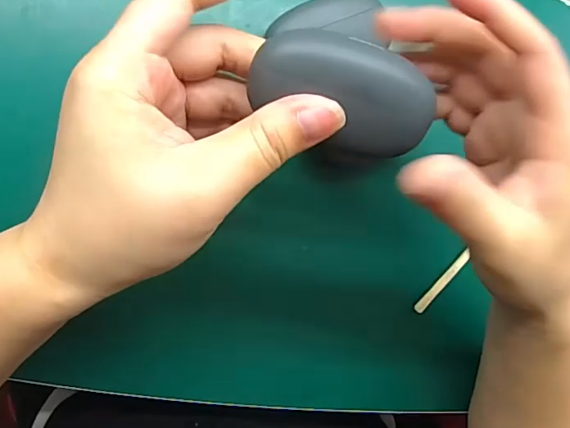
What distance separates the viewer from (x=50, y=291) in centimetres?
16.3

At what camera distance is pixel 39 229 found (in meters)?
0.16

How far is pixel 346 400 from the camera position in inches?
11.68

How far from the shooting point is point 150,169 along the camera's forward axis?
14.9 cm

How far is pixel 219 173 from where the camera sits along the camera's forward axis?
0.15m
